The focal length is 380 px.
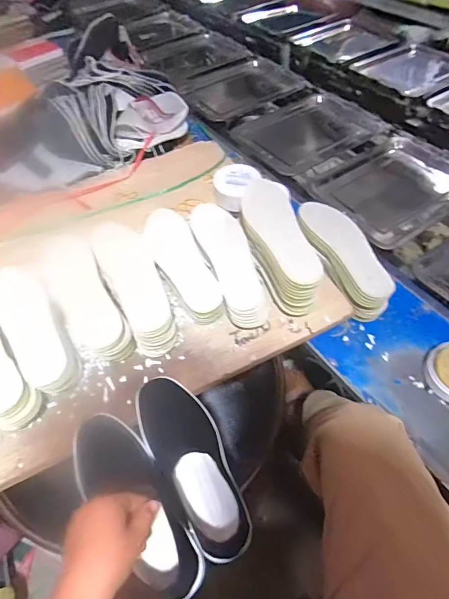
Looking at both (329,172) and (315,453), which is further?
(329,172)

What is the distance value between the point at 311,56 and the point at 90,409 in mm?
1447

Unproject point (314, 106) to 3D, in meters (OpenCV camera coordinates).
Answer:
(0.284, -0.611, 1.201)

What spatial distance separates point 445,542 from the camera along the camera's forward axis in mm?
456

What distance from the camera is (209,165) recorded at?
0.92 m

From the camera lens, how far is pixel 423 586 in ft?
1.44

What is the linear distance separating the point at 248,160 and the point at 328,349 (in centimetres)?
59.8

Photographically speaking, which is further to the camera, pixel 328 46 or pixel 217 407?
pixel 328 46

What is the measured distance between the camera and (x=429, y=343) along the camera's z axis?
2.354 ft

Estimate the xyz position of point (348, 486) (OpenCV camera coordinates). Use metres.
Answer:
(0.164, 0.247, 0.501)

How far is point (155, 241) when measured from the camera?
0.70 meters

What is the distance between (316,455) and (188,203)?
0.58 m

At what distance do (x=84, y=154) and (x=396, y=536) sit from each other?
94.3 centimetres

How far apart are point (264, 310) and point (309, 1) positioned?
244.1 centimetres

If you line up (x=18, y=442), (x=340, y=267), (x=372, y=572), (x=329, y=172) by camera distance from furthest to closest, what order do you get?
1. (x=329, y=172)
2. (x=340, y=267)
3. (x=18, y=442)
4. (x=372, y=572)

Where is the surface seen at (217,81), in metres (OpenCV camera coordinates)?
(-0.025, -0.819, 1.430)

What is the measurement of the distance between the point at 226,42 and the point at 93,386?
4.626ft

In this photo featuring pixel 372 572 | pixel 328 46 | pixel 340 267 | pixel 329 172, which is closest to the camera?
pixel 372 572

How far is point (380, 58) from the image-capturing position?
1.37 m

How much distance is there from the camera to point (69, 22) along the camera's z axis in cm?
182.5

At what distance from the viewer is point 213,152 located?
966 millimetres

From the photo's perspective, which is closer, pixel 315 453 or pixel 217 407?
pixel 315 453

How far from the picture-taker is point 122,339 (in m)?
0.61
